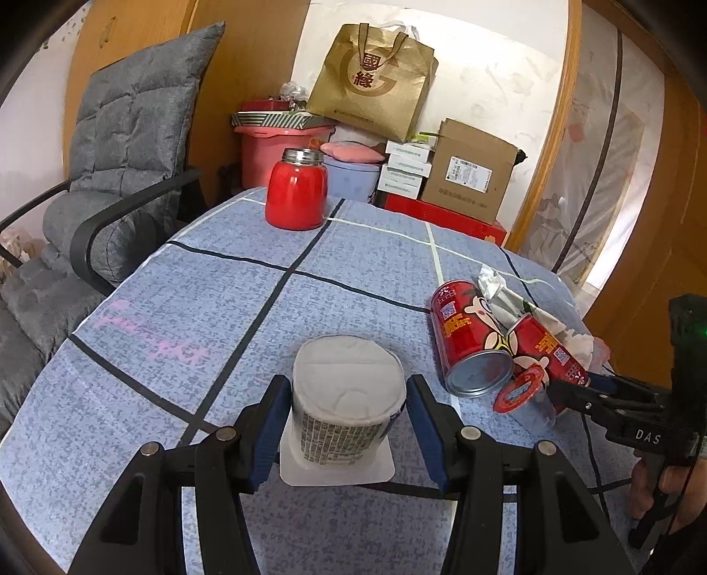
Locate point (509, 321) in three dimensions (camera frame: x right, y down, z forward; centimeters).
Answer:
(16.9, 1.2, 25.3)

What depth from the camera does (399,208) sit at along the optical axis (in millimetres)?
759

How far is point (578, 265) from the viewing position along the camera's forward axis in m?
1.061

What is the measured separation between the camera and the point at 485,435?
0.072m

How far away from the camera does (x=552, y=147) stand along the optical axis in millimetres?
617

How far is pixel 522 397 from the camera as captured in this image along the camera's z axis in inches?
6.03

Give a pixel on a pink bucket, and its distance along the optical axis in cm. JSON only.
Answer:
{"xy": [274, 146], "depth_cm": 60.5}

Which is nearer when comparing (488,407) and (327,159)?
(488,407)

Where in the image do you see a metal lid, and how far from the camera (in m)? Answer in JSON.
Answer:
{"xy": [302, 156], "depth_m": 0.298}

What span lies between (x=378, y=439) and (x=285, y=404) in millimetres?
42

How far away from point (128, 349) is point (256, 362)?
10.1 cm

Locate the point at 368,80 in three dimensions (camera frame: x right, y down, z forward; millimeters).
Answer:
(46, -576, 504)

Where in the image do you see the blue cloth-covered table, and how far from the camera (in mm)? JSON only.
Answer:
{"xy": [221, 288], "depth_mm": 220}

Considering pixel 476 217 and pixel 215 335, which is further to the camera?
pixel 476 217

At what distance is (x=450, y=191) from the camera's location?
698mm

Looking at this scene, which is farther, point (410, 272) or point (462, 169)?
point (462, 169)

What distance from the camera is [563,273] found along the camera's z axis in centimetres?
112.1

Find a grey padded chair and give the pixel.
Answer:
(111, 177)

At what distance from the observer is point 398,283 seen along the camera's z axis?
0.917 feet

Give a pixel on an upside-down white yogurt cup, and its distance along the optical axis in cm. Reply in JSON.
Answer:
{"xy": [345, 403], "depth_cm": 9.7}

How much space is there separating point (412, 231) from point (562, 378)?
12.14 inches

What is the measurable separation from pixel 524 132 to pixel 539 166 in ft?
0.430

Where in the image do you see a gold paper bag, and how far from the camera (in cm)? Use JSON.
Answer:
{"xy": [376, 80], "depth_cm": 50.1}
